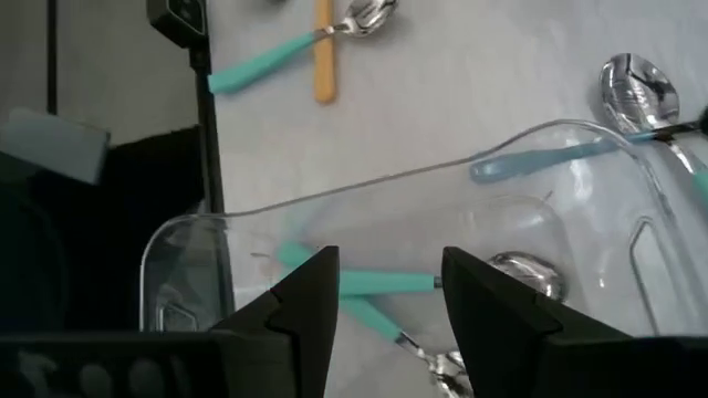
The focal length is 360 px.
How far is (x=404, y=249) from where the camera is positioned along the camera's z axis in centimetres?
27.0

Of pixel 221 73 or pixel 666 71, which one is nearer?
pixel 666 71

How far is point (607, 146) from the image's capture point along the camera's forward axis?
0.234 m

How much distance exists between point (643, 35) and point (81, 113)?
164.2 centimetres

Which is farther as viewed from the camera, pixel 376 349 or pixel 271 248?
pixel 271 248

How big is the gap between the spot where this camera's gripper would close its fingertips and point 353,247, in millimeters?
177

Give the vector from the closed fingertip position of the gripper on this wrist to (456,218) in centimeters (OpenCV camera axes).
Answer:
(6.2, -0.6, 15.2)

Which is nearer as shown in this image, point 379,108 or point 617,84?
point 617,84

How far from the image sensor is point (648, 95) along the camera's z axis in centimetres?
22.8

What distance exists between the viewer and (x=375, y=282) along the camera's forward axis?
9.94 inches

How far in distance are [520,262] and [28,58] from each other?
207.0 centimetres

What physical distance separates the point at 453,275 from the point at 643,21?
26.2 centimetres

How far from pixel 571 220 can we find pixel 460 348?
0.184 meters

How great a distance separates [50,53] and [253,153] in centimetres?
169.3

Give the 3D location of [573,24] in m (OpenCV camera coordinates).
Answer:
(0.157, -0.127, 0.256)

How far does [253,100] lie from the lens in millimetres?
346

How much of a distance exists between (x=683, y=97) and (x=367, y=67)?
21.9cm

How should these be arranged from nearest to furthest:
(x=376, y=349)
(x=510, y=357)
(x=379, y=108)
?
(x=510, y=357) → (x=376, y=349) → (x=379, y=108)

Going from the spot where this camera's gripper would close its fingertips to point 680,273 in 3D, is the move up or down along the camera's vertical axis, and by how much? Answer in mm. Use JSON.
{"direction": "down", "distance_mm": 24}

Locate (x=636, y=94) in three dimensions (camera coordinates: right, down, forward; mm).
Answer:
(182, -69, 231)

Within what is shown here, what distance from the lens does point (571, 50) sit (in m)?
0.254

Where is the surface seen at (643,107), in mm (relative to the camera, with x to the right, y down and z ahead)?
(185, -60, 229)

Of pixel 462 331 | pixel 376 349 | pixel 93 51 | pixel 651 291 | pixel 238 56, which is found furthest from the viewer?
pixel 93 51

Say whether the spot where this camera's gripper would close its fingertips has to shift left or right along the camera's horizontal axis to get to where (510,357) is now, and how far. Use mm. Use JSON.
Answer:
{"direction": "right", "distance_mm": 19}

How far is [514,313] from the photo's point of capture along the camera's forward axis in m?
0.067

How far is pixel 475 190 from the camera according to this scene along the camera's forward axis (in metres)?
0.260

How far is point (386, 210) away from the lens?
28.1 centimetres
